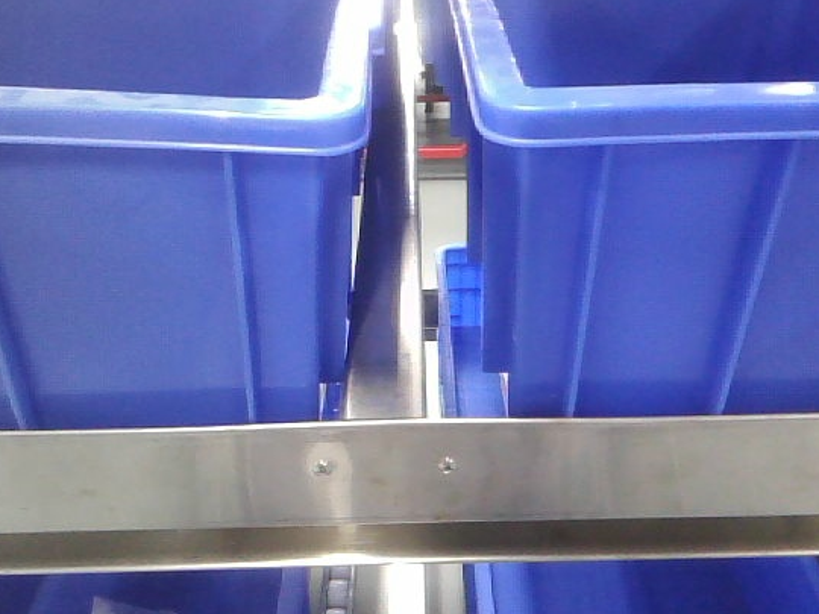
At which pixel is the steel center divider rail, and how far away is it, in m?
(385, 378), 0.358 m
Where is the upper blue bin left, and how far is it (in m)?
(155, 126), 0.250 m
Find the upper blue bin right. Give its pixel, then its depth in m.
(692, 132), 0.255 m
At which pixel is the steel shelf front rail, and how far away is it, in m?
(360, 494), 0.355 m
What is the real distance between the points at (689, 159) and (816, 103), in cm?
4.5
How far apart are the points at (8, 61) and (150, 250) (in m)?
0.381
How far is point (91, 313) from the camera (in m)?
0.312
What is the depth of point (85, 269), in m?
0.300
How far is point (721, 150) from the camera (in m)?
0.278
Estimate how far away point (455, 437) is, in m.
0.336
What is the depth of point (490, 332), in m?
0.355
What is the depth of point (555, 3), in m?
0.684
